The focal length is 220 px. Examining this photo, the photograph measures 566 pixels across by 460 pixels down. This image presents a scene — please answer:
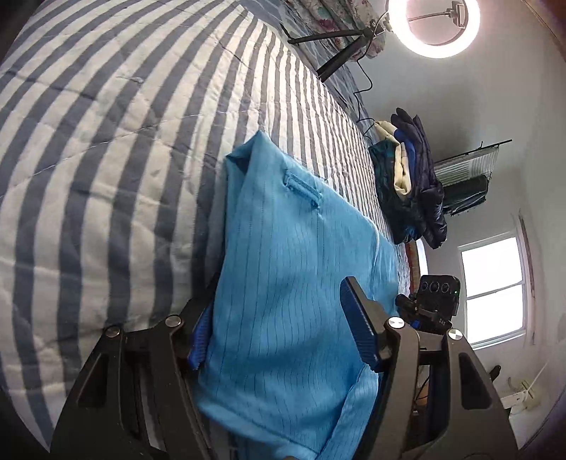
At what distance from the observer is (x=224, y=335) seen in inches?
3.32

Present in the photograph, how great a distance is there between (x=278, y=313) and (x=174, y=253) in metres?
0.059

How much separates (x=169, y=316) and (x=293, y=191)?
0.318 ft

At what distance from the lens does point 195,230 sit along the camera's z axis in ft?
0.343

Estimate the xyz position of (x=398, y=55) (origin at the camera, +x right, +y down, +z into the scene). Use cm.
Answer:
(86.7, -128.4, 108.9)

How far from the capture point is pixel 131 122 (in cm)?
8.2

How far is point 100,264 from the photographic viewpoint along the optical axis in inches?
2.48

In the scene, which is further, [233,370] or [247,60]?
[247,60]

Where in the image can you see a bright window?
[495,293]

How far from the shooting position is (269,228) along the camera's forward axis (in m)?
0.111

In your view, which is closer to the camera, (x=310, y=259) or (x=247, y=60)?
(x=310, y=259)

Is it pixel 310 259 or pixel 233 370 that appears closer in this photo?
pixel 233 370

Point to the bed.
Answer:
(105, 177)

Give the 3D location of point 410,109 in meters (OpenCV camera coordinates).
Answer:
(1.195, -1.089, 1.571)

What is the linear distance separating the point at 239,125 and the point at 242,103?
0.091 feet

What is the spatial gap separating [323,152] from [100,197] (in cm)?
25.4

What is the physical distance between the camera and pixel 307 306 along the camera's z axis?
0.122 meters

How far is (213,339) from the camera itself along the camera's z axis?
8.2cm

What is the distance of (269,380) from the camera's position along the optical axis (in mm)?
96
